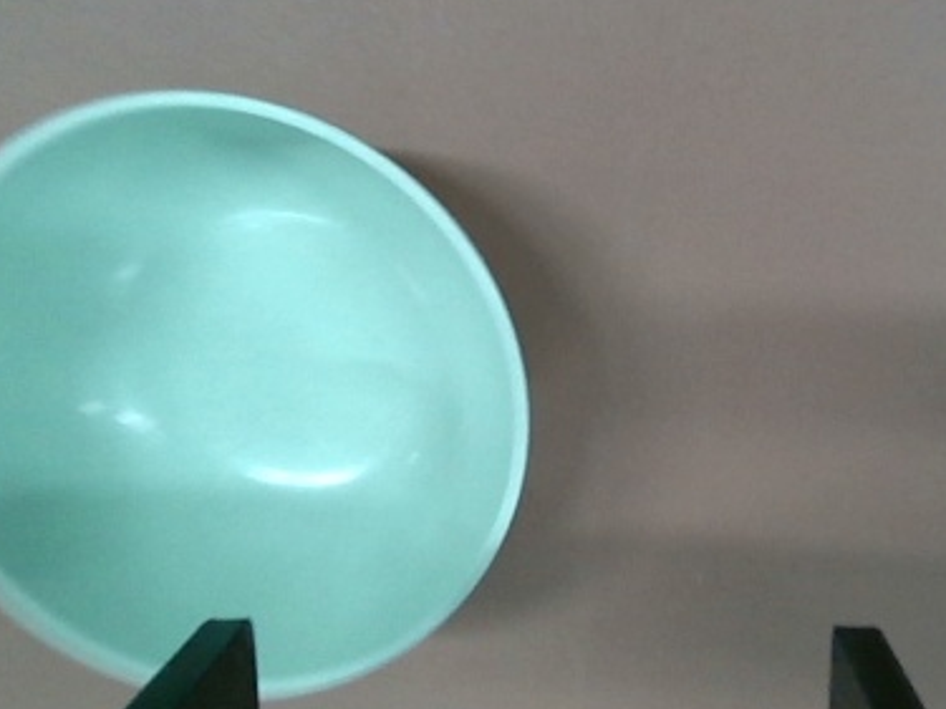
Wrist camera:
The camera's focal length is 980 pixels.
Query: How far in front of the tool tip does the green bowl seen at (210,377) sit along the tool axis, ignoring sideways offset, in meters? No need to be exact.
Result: 0.10 meters.
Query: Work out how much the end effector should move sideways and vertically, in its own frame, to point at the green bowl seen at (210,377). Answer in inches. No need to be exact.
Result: 4 inches to the left; 1 inch up.
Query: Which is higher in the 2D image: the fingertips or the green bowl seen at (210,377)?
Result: In the 2D image, the green bowl seen at (210,377) appears higher than the fingertips.
